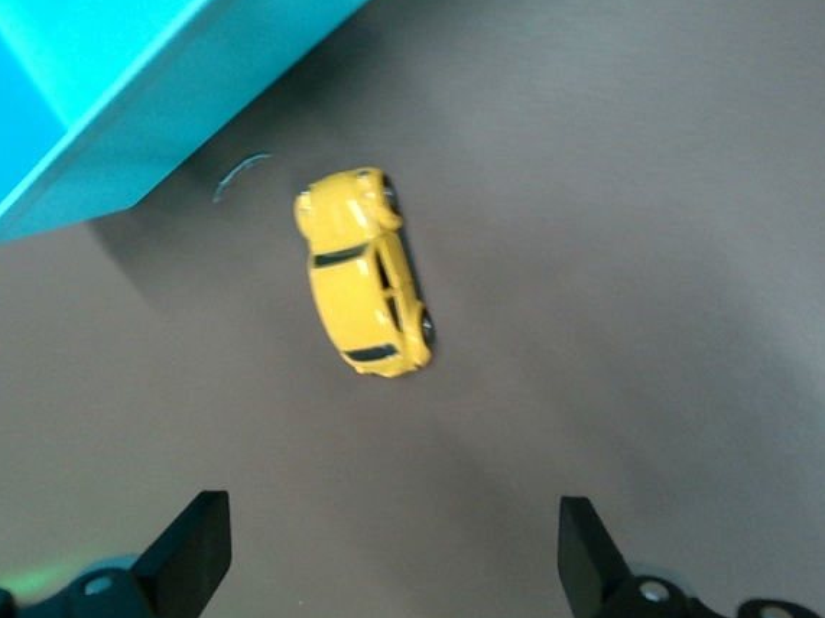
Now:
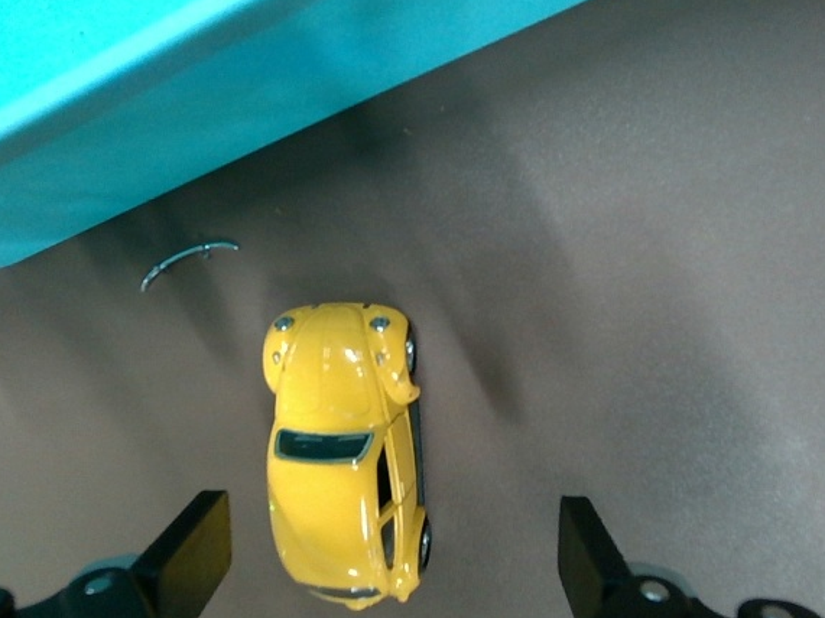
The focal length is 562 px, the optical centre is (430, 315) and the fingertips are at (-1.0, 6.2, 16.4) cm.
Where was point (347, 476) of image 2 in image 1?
[357, 267]
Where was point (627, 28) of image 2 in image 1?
out of view
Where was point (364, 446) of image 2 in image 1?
[364, 249]
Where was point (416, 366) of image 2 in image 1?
[397, 205]
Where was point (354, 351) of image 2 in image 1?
[349, 196]
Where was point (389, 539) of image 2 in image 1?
[394, 310]
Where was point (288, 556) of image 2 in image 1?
[332, 328]
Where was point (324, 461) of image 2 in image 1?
[340, 262]
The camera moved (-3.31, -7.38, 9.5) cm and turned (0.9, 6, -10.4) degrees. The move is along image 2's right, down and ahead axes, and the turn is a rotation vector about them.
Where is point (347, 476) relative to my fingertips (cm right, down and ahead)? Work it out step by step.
Match in image 1: (357, 267)
Lens distortion: small
Corrected for the turn = (357, 267) rotated by (-0.9, -6, 10.4) degrees = (306, 257)
Parallax in y = 257 - 476 = -219 px
Pixels from centre = 257 - 315 = -58 px
Depth = (focal length × move down - pixels from centre × move ahead) / parallax = (562 × (-7.38) - (-58) × 9.5) / (-219) = (-4147.56 - (-551)) / (-219) = -3596.56 / (-219) = 16.4 cm
Right of the camera = (x - centre x) × depth / focal length = (347 - 430) × 16.4 / 562 = -2.4 cm
Down from the camera = (y - centre y) × depth / focal length = (476 - 315) × 16.4 / 562 = 4.7 cm
From the fingertips = (right, down, depth) - fingertips = (-2.4, 4.7, 16.4) - (-1.0, 6.2, 16.4) = (-1.4, -1.5, 0.0) cm
Between the fingers? maybe
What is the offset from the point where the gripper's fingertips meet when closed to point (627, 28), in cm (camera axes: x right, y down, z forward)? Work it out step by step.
Match in image 1: out of view, so can't triangulate
Depth ≈ 15.6 cm
Right of the camera = (x - centre x) × depth / focal length = (627 - 430) × 15.6 / 562 = 5.5 cm
Down from the camera = (y - centre y) × depth / focal length = (28 - 315) × 15.6 / 562 = -8.0 cm
From the fingertips = (right, down, depth) - fingertips = (5.5, -8.0, 15.6) - (-1.0, 6.2, 16.4) = (6.5, -14.2, -0.8) cm
Between the fingers? no
